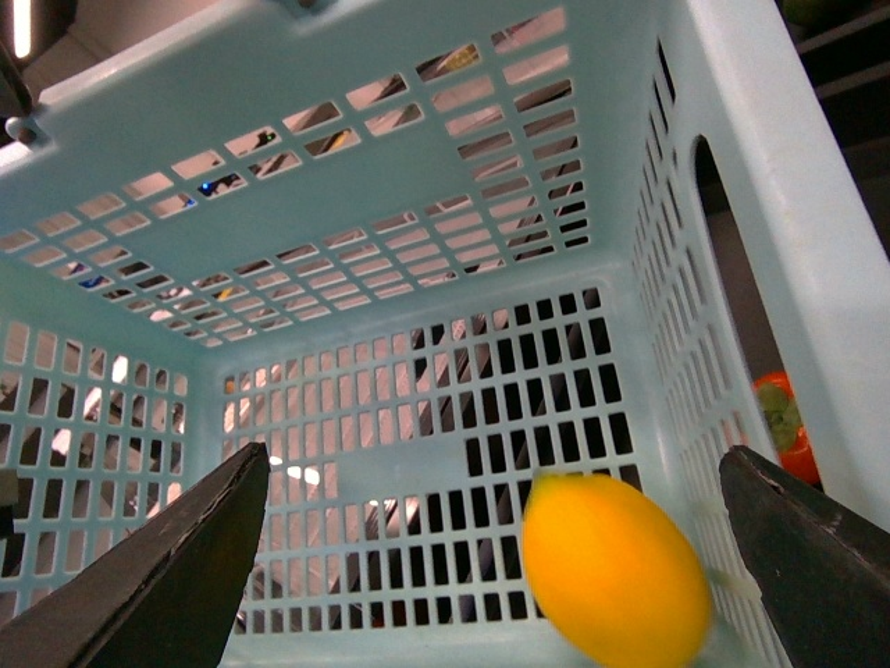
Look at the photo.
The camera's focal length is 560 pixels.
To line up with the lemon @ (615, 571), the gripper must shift right.
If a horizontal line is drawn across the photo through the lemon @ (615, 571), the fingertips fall above it.
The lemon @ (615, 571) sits 7.9 in from the camera.
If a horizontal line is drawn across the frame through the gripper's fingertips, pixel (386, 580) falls below it.
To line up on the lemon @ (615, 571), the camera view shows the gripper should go down.
